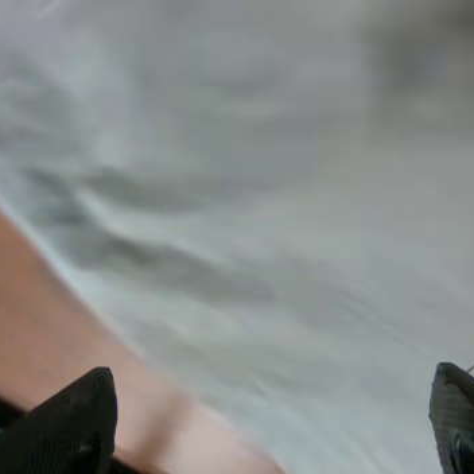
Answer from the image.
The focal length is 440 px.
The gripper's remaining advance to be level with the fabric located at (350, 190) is 4.8 in.
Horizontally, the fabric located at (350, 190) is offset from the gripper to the right.
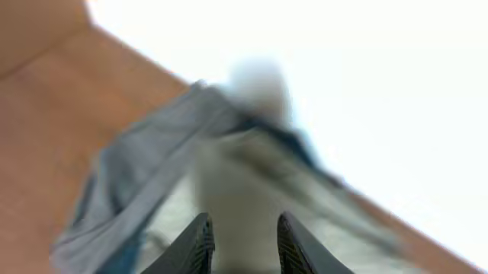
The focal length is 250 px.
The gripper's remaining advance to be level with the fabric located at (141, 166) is 6.7 in.
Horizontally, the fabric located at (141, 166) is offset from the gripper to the left.
